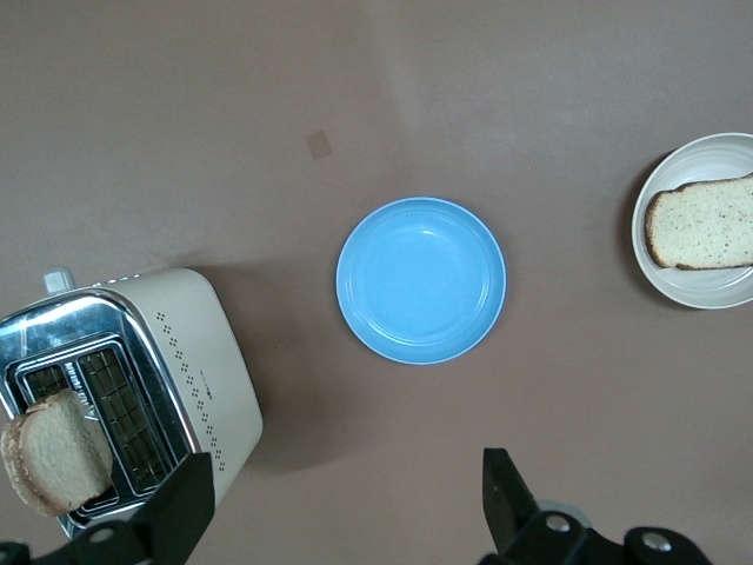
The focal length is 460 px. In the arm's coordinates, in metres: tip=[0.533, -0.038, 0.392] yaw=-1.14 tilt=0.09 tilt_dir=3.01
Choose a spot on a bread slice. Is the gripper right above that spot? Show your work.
Bread slice: at (55, 450)
Going straight down, the gripper lands at: (387, 285)
Gap right in the image ≈ -0.280 m
Gap up in the image ≈ -0.107 m
Image right, in the arm's axes = (cos(yaw), sin(yaw)) = (cos(-1.14), sin(-1.14)) = (0.418, -0.909)
Image up, in the arm's axes = (-sin(yaw), cos(yaw)) = (0.909, 0.418)
Move = gap right × image right + gap up × image up = -0.280 × (0.418, -0.909) + (-0.107) × (0.909, 0.418) = (-0.214, 0.210) m
New position = tip + move = (0.533, -0.038) + (-0.214, 0.210) = (0.319, 0.172) m
Distance to move = √((-0.214)² + 0.210²) = 0.300 m
Lined up (within 0.02 m)? 0.300 ≥ 0.02, so no
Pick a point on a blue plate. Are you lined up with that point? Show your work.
Blue plate: at (421, 281)
Going straight down, the gripper lands at: (387, 285)
Gap right in the image ≈ 0.041 m
Gap up in the image ≈ 0.003 m
Image right, in the arm's axes = (cos(yaw), sin(yaw)) = (cos(-1.14), sin(-1.14)) = (0.418, -0.909)
Image up, in the arm's axes = (-sin(yaw), cos(yaw)) = (0.909, 0.418)
Move = gap right × image right + gap up × image up = 0.041 × (0.418, -0.909) + 0.003 × (0.909, 0.418) = (0.020, -0.036) m
New position = tip + move = (0.533, -0.038) + (0.020, -0.036) = (0.553, -0.074) m
Distance to move = √(0.020² + (-0.036)²) = 0.041 m
Lined up (within 0.02 m)? 0.041 ≥ 0.02, so no
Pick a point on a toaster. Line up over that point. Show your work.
Toaster: at (142, 344)
Going straight down, the gripper lands at: (387, 285)
Gap right in the image ≈ -0.207 m
Gap up in the image ≈ -0.020 m
Image right, in the arm's axes = (cos(yaw), sin(yaw)) = (cos(-1.14), sin(-1.14)) = (0.418, -0.909)
Image up, in the arm's axes = (-sin(yaw), cos(yaw)) = (0.909, 0.418)
Move = gap right × image right + gap up × image up = -0.207 × (0.418, -0.909) + (-0.020) × (0.909, 0.418) = (-0.105, 0.180) m
New position = tip + move = (0.533, -0.038) + (-0.105, 0.180) = (0.428, 0.142) m
Distance to move = √((-0.105)² + 0.180²) = 0.208 m
Lined up before moving (within 0.02 m)? 0.208 ≥ 0.02, so no
